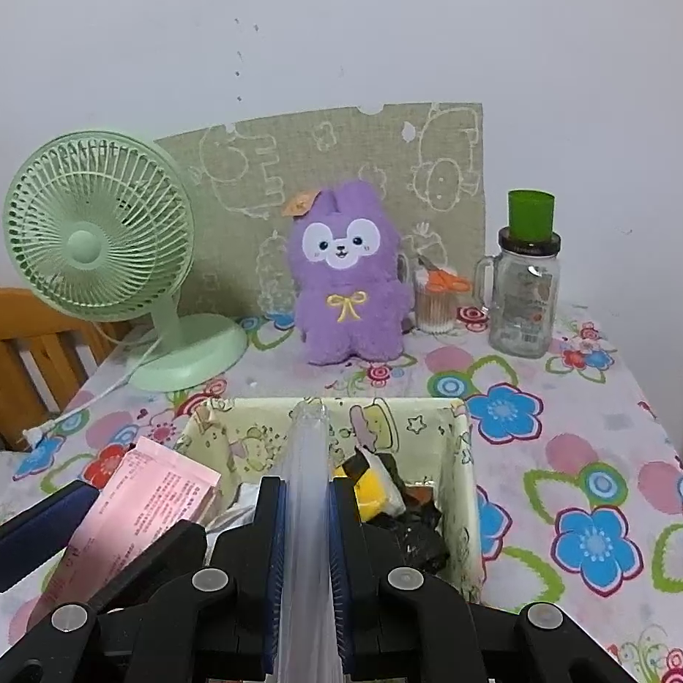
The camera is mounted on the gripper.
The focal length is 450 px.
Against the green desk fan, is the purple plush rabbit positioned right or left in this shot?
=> Right
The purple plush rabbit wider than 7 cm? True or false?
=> True
